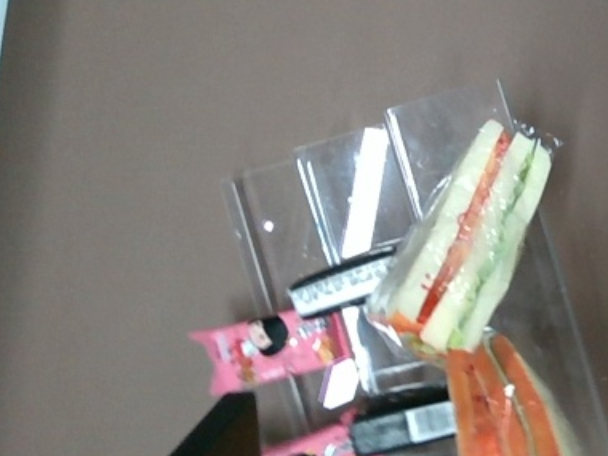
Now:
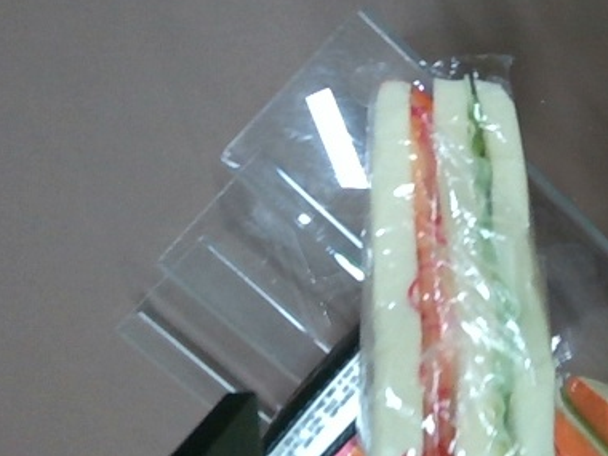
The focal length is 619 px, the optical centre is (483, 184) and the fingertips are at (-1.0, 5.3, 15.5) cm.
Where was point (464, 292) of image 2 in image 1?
[485, 230]
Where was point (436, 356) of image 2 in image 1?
[458, 247]
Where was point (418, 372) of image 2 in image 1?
[447, 250]
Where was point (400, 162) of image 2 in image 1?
[482, 158]
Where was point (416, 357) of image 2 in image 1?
[449, 243]
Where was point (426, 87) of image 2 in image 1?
[511, 133]
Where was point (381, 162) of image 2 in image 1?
[473, 152]
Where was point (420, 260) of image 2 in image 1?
[470, 206]
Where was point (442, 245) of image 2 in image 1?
[484, 207]
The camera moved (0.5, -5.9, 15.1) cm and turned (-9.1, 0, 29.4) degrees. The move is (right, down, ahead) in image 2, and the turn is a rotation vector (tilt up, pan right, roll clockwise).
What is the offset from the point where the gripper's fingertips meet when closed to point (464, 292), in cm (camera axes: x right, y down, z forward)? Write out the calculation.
Match in image 1: (485, 230)
Lens distortion: small
Without the rotation = (485, 230) rotated by (9.1, 0, -29.4) degrees = (483, 129)
Shift in y = 129 − 292 = -163 px
Pixels from centre = 129 − 184 = -55 px
Depth = (focal length × move down − pixels from centre × move ahead) ÷ shift = (619 × (-5.9) − (-55) × 15.1) ÷ (-163) = (-3652.1 − (-830.5)) ÷ (-163) = -2821.6 ÷ (-163) = 17.3 cm
Right of the camera = (x − centre x) × depth ÷ focal length = (464 − 483) × 17.3 ÷ 619 = -0.5 cm
Down from the camera = (y − centre y) × depth ÷ focal length = (292 − 184) × 17.3 ÷ 619 = 3.0 cm
From the fingertips = (right, down, depth) − fingertips = (-0.5, 3.0, 17.3) − (-1.0, 5.3, 15.5) = (0.5, -2.3, 1.8) cm
Is that point where the fingertips would close? no
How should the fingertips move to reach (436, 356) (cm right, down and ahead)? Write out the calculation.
Match in image 1: (458, 247)
Lens distortion: small
Without the rotation = (458, 247) rotated by (9.1, 0, -29.4) degrees = (467, 157)
Shift in y = 157 − 356 = -199 px
Pixels from centre = 157 − 184 = -27 px
Depth = (focal length × move down − pixels from centre × move ahead) ÷ shift = (619 × (-5.9) − (-27) × 15.1) ÷ (-199) = (-3652.1 − (-407.7)) ÷ (-199) = -3244.4 ÷ (-199) = 16.3 cm
Right of the camera = (x − centre x) × depth ÷ focal length = (436 − 483) × 16.3 ÷ 619 = -1.2 cm
Down from the camera = (y − centre y) × depth ÷ focal length = (356 − 184) × 16.3 ÷ 619 = 4.5 cm
From the fingertips = (right, down, depth) − fingertips = (-1.2, 4.5, 16.3) − (-1.0, 5.3, 15.5) = (-0.2, -0.8, 0.8) cm
Is that point where the fingertips would close? maybe
